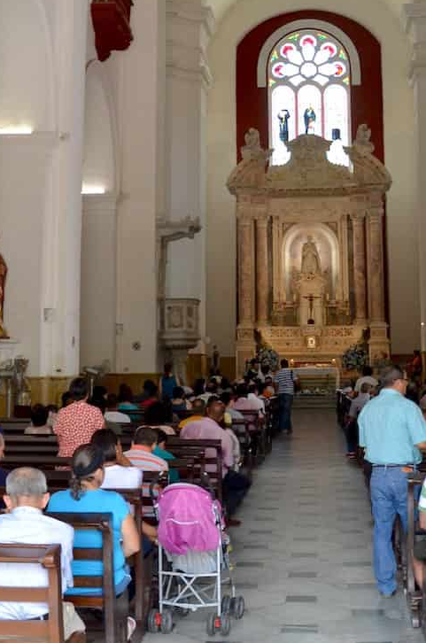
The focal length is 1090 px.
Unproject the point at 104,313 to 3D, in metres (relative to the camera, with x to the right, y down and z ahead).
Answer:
(-1.69, -0.13, 17.26)

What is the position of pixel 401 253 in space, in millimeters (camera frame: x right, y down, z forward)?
(4941, -1775, 28520)

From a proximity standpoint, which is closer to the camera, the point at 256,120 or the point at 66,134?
the point at 66,134

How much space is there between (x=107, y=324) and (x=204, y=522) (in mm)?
11443

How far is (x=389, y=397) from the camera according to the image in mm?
6532

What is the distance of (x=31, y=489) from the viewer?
13.7 ft

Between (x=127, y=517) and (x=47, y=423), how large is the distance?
4.83 m

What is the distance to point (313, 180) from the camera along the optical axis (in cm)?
2832

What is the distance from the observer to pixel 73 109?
515 inches

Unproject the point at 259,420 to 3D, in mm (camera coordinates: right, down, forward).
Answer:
(575, 1206, 13810)

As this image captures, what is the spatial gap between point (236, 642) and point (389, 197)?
23925 mm

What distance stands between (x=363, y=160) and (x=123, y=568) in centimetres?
2415

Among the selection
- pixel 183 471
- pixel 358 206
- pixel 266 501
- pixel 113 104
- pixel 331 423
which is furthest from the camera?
pixel 358 206

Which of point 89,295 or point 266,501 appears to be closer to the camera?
point 266,501

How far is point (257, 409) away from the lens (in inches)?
537

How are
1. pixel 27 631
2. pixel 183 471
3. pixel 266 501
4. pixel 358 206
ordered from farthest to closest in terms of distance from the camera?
1. pixel 358 206
2. pixel 266 501
3. pixel 183 471
4. pixel 27 631

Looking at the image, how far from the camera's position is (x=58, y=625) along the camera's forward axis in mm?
3761

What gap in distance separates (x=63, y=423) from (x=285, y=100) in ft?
77.6

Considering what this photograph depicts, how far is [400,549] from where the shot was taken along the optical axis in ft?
23.0

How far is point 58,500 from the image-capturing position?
16.0ft

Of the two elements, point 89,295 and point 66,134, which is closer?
point 66,134

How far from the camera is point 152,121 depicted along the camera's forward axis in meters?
17.5

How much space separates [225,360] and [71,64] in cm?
1602
